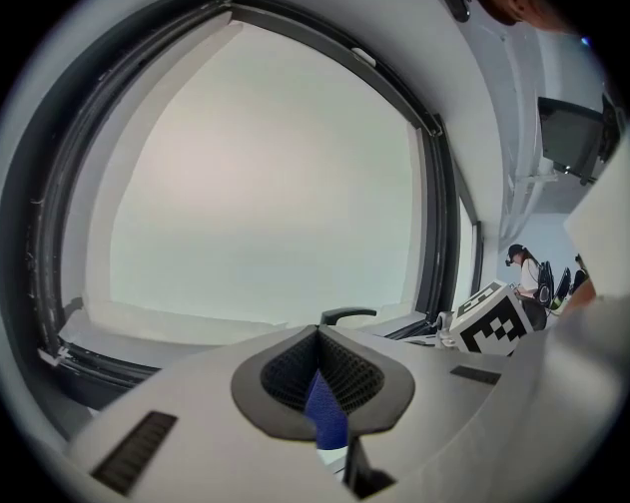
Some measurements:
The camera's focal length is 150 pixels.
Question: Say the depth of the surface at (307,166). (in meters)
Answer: about 0.241 m

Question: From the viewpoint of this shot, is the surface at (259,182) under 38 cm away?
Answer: yes

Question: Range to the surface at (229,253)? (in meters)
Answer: about 0.187 m

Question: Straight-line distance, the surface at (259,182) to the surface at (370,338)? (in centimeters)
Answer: about 22.9 cm

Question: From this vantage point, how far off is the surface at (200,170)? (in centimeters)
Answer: about 16.1 cm

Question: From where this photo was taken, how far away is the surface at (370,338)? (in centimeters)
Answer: about 8.0 cm

